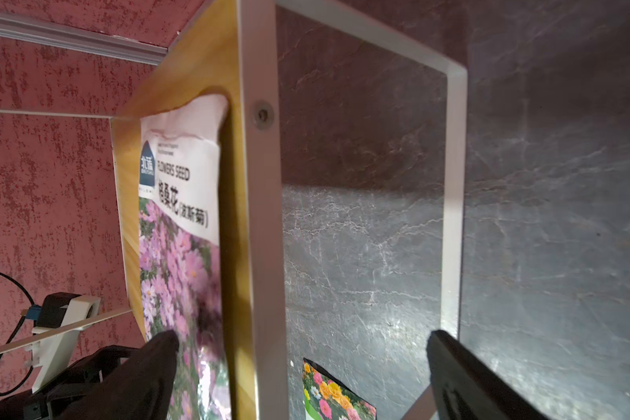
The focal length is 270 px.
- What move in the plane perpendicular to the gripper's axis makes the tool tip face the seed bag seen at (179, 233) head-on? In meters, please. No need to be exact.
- left 0.05 m, up 0.03 m
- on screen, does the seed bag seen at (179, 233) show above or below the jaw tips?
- above
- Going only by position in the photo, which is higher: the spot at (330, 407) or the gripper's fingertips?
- the gripper's fingertips
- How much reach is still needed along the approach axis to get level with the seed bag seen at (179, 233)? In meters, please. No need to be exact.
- about 0.03 m
